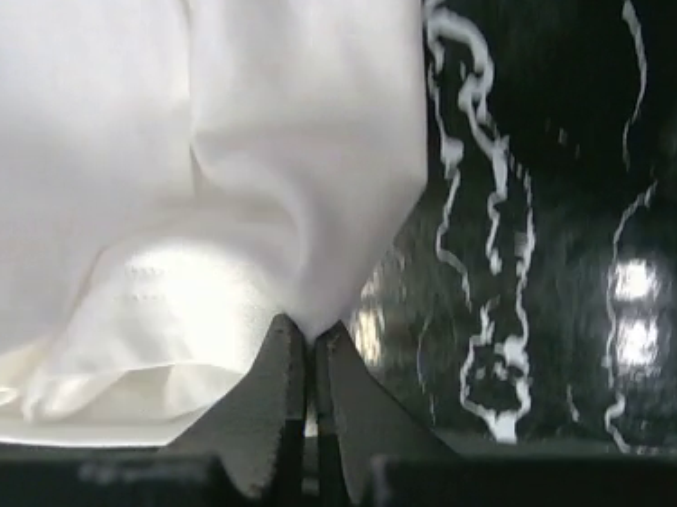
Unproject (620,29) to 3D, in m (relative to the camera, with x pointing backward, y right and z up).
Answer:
(-0.191, 0.076, 0.060)

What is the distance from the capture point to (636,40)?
7.51 inches

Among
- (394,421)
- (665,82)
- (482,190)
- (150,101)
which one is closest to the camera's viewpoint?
(394,421)

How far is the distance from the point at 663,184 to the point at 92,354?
0.166m

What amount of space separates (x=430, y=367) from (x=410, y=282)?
0.032 metres

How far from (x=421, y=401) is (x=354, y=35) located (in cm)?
12.8

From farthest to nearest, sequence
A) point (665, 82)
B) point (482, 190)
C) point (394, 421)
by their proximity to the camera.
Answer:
point (482, 190) > point (665, 82) > point (394, 421)

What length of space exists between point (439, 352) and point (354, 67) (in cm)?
10.0

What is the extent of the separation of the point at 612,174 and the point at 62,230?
182mm

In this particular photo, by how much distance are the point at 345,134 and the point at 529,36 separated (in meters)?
0.059

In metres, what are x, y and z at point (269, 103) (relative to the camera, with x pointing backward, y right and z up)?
(-0.216, -0.021, 0.046)

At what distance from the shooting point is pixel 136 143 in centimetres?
24.7

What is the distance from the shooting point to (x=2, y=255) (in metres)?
0.236

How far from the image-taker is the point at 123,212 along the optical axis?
0.808 feet

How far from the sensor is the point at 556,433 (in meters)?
0.238

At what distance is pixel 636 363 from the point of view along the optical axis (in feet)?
0.723

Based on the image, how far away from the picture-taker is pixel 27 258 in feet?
0.780

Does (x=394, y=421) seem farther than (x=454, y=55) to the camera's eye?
No

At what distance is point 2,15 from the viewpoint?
0.255 meters

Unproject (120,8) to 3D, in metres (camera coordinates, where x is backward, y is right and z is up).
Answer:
(-0.234, -0.074, 0.083)

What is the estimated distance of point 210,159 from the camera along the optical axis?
22.0cm

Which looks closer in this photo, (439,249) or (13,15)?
(439,249)

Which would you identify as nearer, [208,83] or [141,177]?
[208,83]
